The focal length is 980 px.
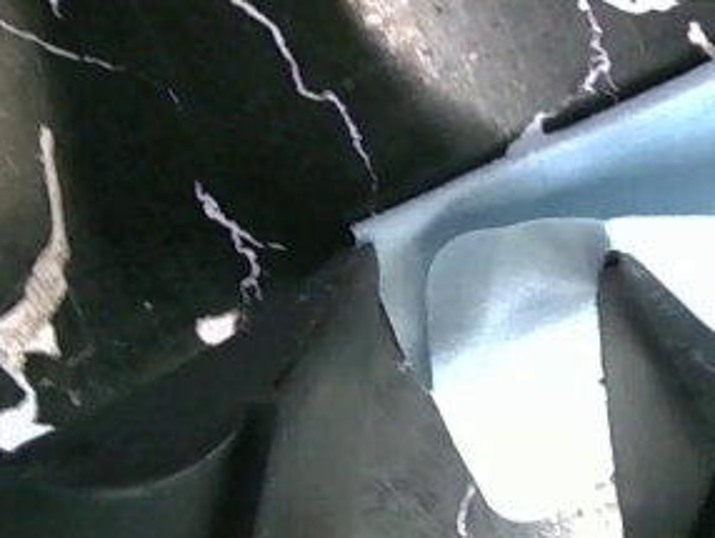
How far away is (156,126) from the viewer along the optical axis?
139 mm

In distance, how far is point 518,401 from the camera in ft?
0.569

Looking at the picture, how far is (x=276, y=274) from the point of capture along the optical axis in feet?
0.501

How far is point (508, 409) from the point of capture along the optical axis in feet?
0.570

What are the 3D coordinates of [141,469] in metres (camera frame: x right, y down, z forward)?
(-0.015, 0.014, 0.074)

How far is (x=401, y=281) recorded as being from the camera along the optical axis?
0.507 ft

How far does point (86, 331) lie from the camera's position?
15.0cm

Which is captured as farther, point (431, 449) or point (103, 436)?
point (431, 449)

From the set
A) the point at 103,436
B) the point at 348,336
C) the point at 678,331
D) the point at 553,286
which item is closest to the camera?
the point at 103,436

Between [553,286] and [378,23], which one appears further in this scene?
[553,286]

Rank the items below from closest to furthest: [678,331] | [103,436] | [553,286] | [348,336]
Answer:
[103,436], [678,331], [348,336], [553,286]

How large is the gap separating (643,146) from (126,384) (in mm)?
88

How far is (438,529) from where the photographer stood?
181 mm

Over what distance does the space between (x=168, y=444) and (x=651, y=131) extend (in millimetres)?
100

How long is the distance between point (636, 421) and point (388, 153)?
54mm

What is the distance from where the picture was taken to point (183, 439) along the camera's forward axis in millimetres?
82

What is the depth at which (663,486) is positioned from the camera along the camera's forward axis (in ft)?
0.341

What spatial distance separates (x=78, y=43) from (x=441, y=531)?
0.105m

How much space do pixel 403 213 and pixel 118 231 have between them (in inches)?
1.61

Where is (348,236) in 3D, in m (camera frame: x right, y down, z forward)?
(-0.001, -0.005, 0.151)

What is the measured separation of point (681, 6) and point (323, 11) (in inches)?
2.32

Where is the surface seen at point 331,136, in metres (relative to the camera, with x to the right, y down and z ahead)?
(-0.004, -0.020, 0.146)
